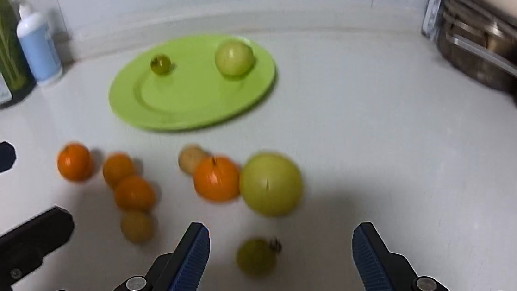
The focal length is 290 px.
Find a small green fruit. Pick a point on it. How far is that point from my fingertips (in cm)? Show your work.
Where the fingertips would meet: pixel (283, 229), depth: about 12.9 cm
Small green fruit: pixel (256, 257), depth: about 18.3 cm
Ahead = object depth - fingertip depth = 18.3 - 12.9 = 5.4 cm
Right of the fingertips: about -1.7 cm
Down from the fingertips: about 3.6 cm
Total distance = sqrt(ahead^2 + right^2 + down^2) = sqrt(5.4^2 + (-1.7)^2 + 3.6^2) = 6.7 cm
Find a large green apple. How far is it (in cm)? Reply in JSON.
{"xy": [271, 184], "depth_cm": 20.3}
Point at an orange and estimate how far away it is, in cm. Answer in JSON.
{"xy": [215, 178], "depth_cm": 21.9}
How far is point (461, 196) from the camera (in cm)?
24.7
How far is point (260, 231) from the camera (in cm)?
22.2
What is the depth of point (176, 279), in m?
0.08
